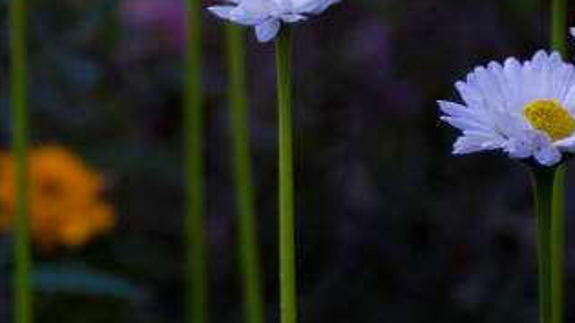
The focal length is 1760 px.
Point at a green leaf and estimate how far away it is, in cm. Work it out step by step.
Position in the image: (84, 281)
Opposite edges: (33, 274), (148, 294)
Size in the image = sqrt((148 - 33)**2 + (294 - 274)**2) = 117 px
Actual size ~ 3.2 cm
Distance = focal length * actual size / size in the image = 1760 * 3.2 / 117 = 48.1 cm
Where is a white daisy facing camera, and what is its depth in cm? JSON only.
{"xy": [544, 112], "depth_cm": 33.9}
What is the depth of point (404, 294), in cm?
57.0
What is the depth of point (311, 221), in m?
0.60
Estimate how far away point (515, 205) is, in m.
0.59
